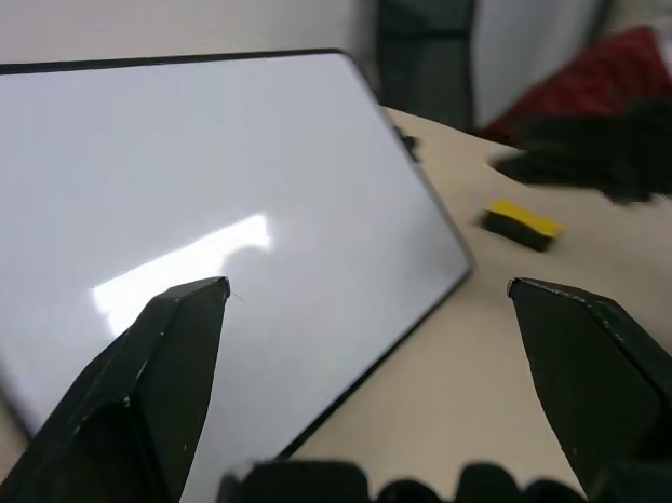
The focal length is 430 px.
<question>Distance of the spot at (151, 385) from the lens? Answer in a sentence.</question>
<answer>The distance from the camera to the spot at (151, 385) is 0.062 meters.</answer>
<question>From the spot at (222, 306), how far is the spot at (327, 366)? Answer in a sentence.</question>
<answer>The distance separating the spot at (222, 306) and the spot at (327, 366) is roughly 0.167 meters.</answer>
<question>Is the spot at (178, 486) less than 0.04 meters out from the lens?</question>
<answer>no</answer>
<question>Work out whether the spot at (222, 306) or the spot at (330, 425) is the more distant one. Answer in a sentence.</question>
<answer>Looking at the spot at (222, 306) and the spot at (330, 425), the one further back is the spot at (330, 425).</answer>
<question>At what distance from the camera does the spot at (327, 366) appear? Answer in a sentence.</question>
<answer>The distance between the lens and the spot at (327, 366) is 0.256 meters.</answer>
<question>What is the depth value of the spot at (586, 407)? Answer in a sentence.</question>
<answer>The picture puts the spot at (586, 407) at a depth of 0.073 meters.</answer>
